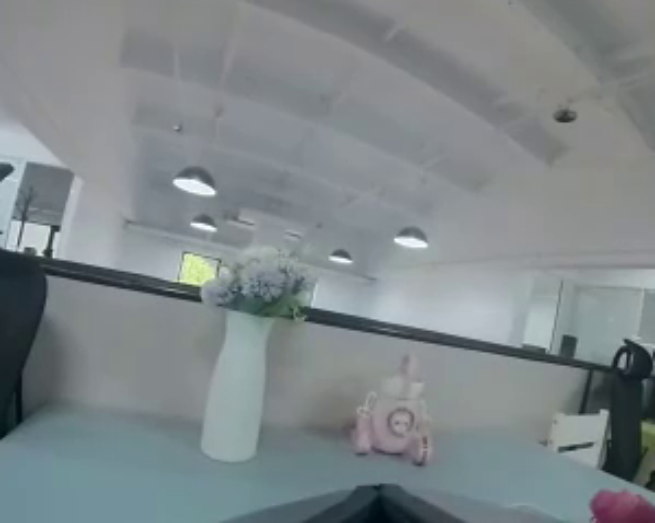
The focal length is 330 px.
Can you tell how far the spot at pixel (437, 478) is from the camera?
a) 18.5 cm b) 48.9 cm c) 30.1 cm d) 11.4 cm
b) 48.9 cm
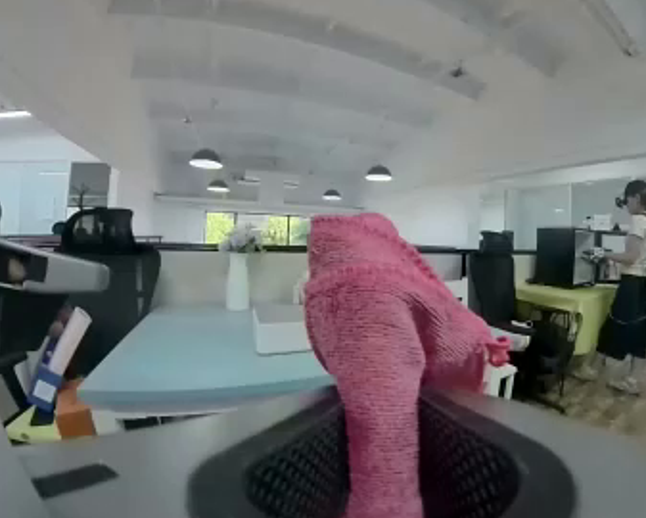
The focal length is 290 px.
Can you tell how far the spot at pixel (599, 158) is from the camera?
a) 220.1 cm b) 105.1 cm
a) 220.1 cm
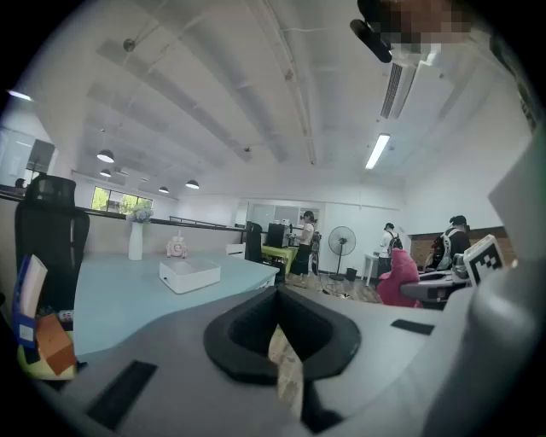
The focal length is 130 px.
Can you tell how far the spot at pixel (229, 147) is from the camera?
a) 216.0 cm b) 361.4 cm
b) 361.4 cm
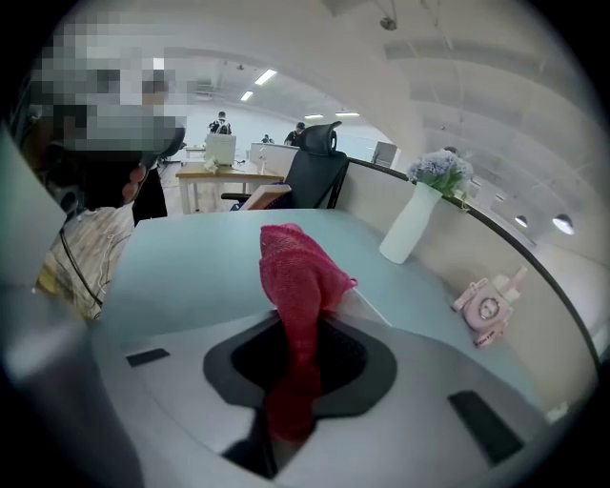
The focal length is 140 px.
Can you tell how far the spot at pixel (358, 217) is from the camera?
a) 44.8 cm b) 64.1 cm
b) 64.1 cm
